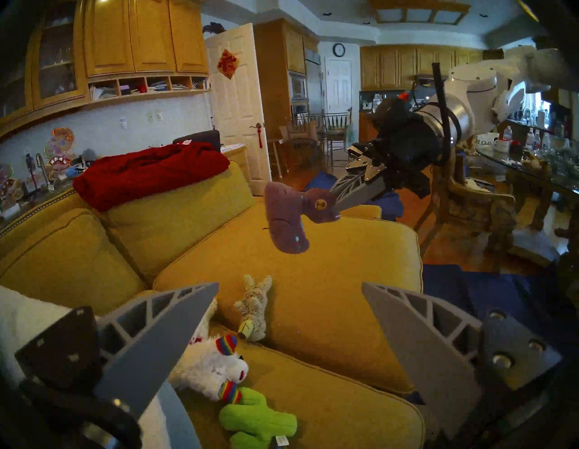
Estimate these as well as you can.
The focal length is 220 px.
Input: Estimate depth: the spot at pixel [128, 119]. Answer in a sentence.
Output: The distance between the camera and the spot at pixel [128, 119] comes out to 175.9 cm.
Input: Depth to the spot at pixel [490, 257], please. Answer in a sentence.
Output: The spot at pixel [490, 257] has a depth from the camera of 142.4 cm.
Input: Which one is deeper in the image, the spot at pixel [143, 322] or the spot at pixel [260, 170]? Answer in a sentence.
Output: Seen from the camera, of the spot at pixel [260, 170] and the spot at pixel [143, 322] the further one is the spot at pixel [260, 170].
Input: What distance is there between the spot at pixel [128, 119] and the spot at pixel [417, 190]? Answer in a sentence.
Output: Between the spot at pixel [128, 119] and the spot at pixel [417, 190], the distance is 239.5 cm.
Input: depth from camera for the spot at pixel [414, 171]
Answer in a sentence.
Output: Seen from the camera, the spot at pixel [414, 171] lies at a depth of 24.5 cm.
